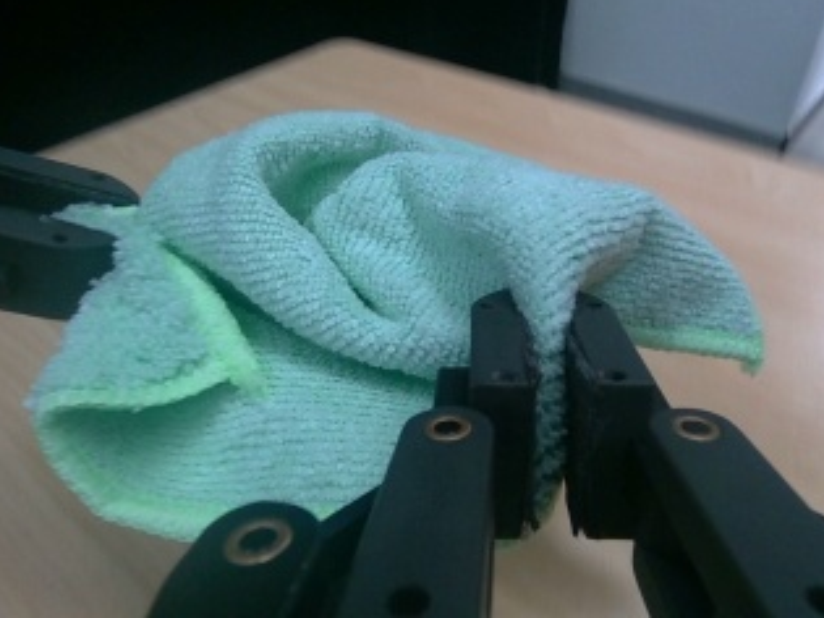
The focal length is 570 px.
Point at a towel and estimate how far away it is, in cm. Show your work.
Position in the image: (317, 239)
Endpoints: (64, 340), (742, 285)
Size in the image = √((742 - 64)² + (340 - 285)²) = 680 px
Physical size ≈ 13.2 cm
Depth = focal length · physical size / size in the image = 570 · 13.2 / 680 = 11.1 cm
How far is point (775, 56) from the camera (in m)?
1.53
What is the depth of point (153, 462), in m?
0.09
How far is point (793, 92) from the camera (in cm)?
154.4
